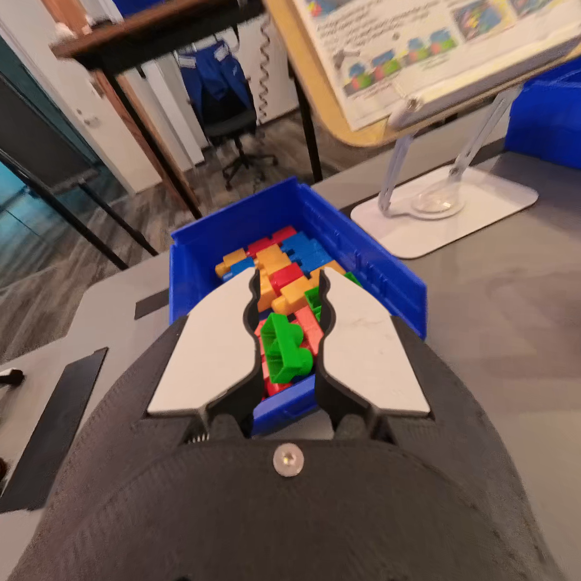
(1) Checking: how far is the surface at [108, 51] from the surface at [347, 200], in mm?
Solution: approx. 1427 millimeters
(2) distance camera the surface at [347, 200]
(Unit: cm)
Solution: approx. 48.0 centimeters
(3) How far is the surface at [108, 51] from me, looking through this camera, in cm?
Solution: approx. 109.3 centimeters
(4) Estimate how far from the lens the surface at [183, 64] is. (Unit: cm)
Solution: approx. 224.3 centimeters
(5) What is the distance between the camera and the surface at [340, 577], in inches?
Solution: approx. 1.4 inches
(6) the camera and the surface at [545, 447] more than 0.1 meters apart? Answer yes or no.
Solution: yes
